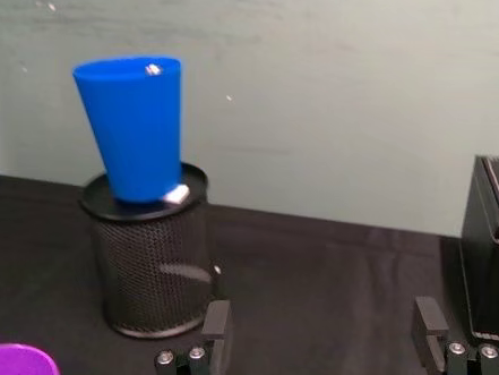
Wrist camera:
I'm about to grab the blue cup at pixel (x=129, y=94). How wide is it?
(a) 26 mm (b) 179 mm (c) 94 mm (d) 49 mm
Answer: (d)
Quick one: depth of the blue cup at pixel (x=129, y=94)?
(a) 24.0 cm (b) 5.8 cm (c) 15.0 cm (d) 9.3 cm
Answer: (a)
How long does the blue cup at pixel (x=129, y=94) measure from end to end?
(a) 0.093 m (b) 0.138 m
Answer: (a)
